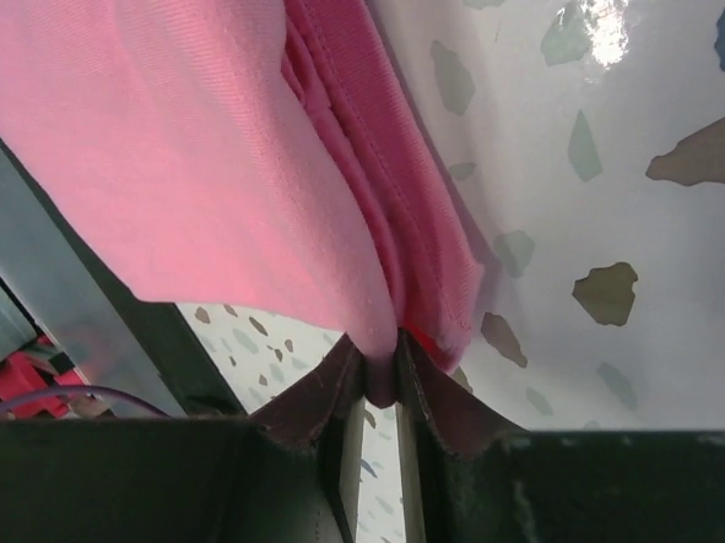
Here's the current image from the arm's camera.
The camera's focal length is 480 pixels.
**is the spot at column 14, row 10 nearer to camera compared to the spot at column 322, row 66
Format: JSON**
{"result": false}

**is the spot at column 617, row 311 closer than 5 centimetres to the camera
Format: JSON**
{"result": false}

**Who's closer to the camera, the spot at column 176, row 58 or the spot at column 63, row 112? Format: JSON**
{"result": "spot at column 176, row 58"}

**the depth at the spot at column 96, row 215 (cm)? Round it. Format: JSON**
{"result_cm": 22}

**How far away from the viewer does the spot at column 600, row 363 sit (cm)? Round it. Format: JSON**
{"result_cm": 13}

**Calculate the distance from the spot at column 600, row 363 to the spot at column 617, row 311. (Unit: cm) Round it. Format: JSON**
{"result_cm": 2}

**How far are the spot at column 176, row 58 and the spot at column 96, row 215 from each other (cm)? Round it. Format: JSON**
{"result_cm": 14}

